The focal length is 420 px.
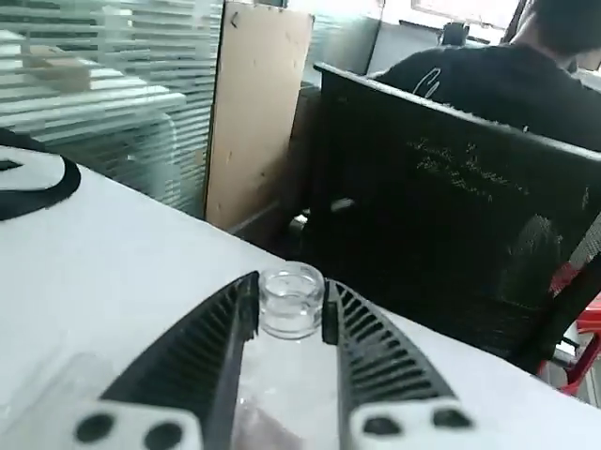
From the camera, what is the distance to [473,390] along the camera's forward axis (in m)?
0.446

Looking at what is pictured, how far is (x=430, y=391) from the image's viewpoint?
87 mm

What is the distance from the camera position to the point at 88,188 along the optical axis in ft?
2.171

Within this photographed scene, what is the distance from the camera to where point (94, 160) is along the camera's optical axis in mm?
939

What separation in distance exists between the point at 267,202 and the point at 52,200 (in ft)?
3.165

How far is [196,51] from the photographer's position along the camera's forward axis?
41.37 inches

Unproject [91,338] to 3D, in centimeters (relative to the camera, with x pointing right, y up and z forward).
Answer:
(-21.1, -11.0, 41.1)

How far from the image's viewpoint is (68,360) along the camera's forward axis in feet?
1.262

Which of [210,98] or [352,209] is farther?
[210,98]

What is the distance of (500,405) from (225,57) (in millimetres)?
984

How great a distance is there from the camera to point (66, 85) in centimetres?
82.7

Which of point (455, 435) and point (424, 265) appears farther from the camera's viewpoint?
point (424, 265)

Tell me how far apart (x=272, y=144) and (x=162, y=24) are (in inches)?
21.96

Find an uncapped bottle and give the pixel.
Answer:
(290, 301)

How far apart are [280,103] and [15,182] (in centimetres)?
89.0

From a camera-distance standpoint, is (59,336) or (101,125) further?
(101,125)

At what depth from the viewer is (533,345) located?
0.609 metres

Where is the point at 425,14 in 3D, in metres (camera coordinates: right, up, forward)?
(0.489, 0.888, 1.788)
